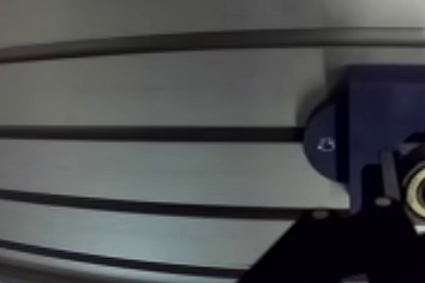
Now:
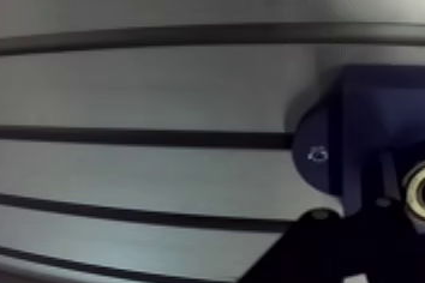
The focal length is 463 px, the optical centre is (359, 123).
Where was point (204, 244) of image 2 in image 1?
[221, 233]
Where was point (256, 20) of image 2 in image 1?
[271, 27]
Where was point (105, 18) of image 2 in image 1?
[133, 26]
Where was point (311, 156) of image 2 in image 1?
[321, 147]
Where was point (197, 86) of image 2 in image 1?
[218, 86]
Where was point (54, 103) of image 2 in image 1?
[82, 104]
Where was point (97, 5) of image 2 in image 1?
[126, 14]
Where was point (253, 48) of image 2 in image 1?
[269, 51]
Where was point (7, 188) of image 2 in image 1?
[32, 186]
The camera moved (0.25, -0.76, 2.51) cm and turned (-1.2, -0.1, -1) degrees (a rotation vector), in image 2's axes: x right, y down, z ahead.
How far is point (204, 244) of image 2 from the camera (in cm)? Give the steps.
Same point in image 1: (221, 233)
Lens distortion: too large to triangulate
Depth by eye ≈ 23.5 cm
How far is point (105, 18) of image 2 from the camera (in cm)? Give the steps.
Same point in image 1: (133, 26)
Lens distortion: too large to triangulate
Depth by eye ≈ 17.7 cm
